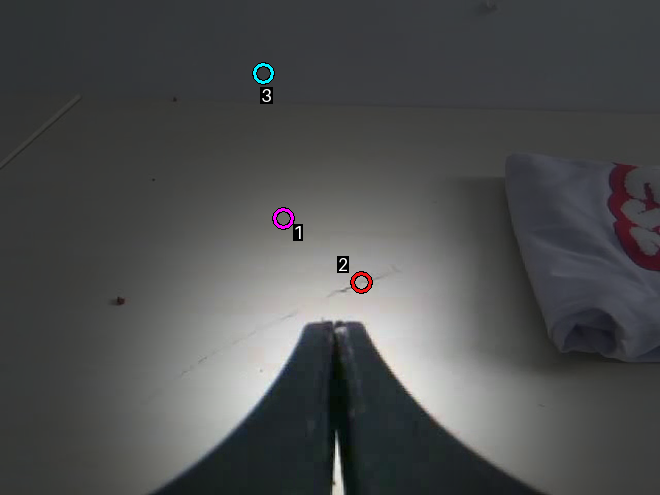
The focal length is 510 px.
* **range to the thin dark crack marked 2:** 39.2 centimeters.
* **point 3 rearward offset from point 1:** 18.1 centimeters.
